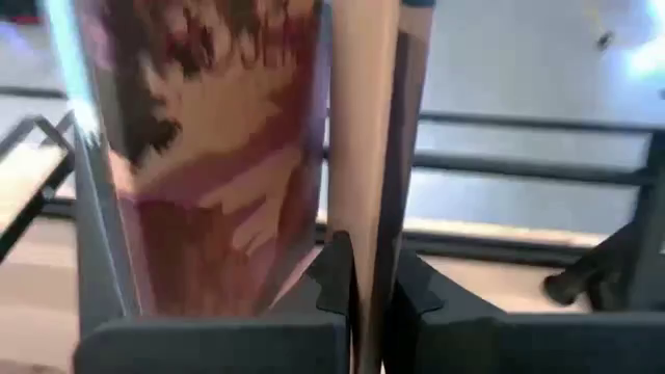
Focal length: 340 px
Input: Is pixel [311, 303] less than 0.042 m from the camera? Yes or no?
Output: No.
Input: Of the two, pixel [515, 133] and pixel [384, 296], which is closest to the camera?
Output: Pixel [384, 296].
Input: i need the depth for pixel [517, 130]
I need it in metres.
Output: 1.52 m.
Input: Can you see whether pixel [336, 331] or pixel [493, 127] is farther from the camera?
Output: Pixel [493, 127].
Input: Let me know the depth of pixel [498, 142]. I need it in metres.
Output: 1.48 m.
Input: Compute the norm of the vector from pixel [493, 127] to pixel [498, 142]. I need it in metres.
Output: 0.09 m.
